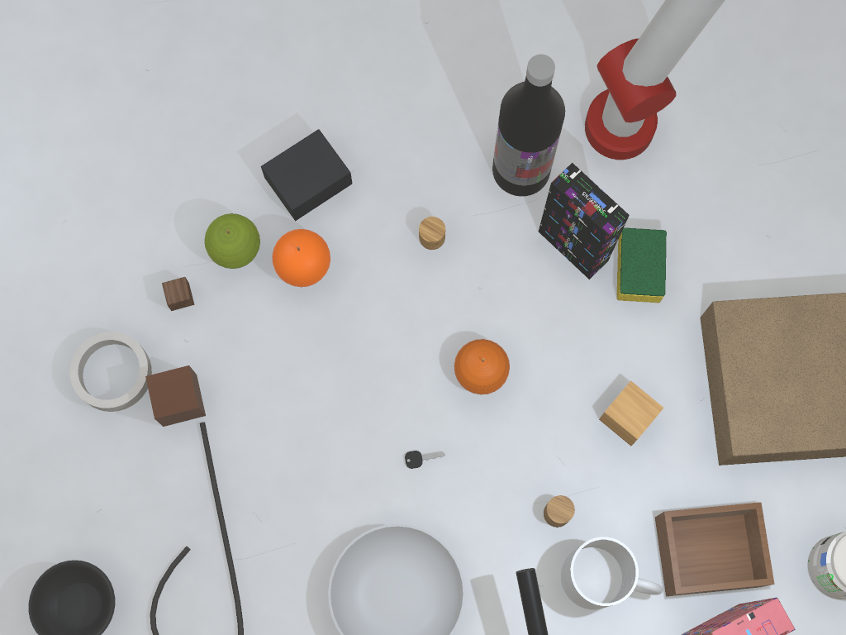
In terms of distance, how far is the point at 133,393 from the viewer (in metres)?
1.59

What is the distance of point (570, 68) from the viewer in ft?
5.66

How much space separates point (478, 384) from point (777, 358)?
358 millimetres

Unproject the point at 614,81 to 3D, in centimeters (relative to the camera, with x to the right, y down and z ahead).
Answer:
(22.8, -28.1, 154.3)

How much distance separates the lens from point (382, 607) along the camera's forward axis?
1542mm

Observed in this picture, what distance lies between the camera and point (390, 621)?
1.54 meters

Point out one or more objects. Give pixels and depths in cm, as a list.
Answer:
- block (178, 293): 161.5 cm

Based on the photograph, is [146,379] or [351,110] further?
[351,110]

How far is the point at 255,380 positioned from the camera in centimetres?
161.7

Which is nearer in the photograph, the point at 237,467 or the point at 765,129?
the point at 237,467

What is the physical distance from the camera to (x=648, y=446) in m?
1.59

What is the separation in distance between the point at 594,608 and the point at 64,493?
656 mm

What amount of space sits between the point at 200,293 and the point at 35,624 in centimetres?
44.5

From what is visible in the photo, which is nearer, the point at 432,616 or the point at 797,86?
the point at 432,616

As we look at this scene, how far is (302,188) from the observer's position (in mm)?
1636

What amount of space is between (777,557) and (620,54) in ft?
2.07

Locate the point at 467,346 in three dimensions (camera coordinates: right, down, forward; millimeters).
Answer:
(54, 36, 1575)

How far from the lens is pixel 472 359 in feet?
5.12
